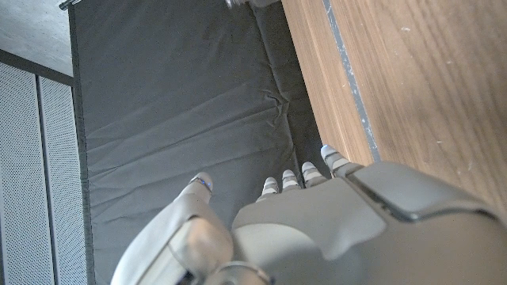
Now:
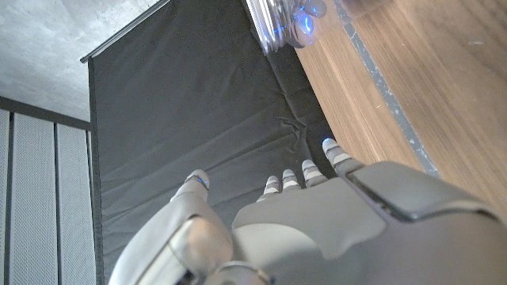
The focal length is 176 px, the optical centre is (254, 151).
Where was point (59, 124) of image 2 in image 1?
[41, 77]
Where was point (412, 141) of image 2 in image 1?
[363, 120]
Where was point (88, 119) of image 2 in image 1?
[71, 74]
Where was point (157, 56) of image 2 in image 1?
[143, 11]
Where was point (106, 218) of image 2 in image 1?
[92, 174]
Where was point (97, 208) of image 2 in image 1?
[83, 164]
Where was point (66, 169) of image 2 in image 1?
[51, 124]
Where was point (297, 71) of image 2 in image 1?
[286, 43]
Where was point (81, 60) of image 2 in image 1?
[61, 6]
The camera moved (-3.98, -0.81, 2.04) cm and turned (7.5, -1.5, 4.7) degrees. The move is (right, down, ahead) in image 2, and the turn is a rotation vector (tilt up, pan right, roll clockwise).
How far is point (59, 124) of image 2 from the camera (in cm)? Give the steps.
Match in image 1: (41, 77)
Lens distortion: small, but non-square pixels can throw off triangulation
Depth: about 98.6 cm
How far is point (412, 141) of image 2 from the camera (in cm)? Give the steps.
Match in image 1: (363, 120)
Lens distortion: small
Without the rotation = (363, 120) rotated by (-7.5, 1.5, -4.7) degrees = (365, 134)
Shift in x = 365 - 412 = -47 px
Pixels from centre = 365 - 254 = 111 px
Depth = (focal length * move right - pixels from centre * move ahead) / shift = (176 * (-3.98) - 111 * 2.04) / (-47) = (-700.48 - 226.44) / (-47) = -926.92 / (-47) = 19.7 cm
